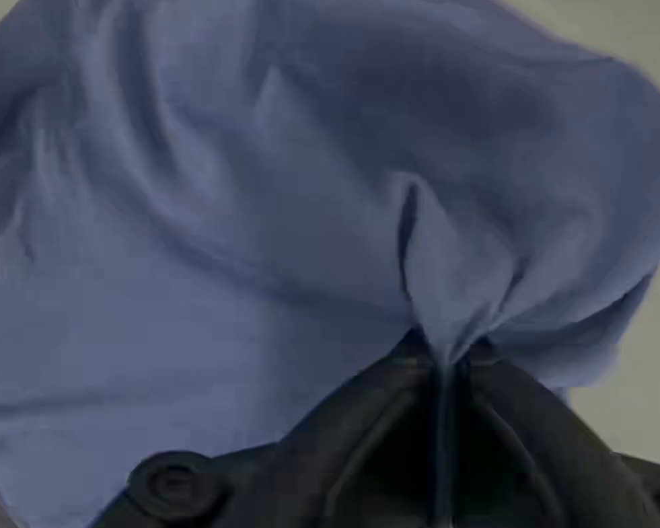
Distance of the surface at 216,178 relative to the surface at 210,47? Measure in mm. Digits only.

63

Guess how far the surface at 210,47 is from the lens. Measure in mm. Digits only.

159

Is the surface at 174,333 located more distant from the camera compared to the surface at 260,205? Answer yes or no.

yes

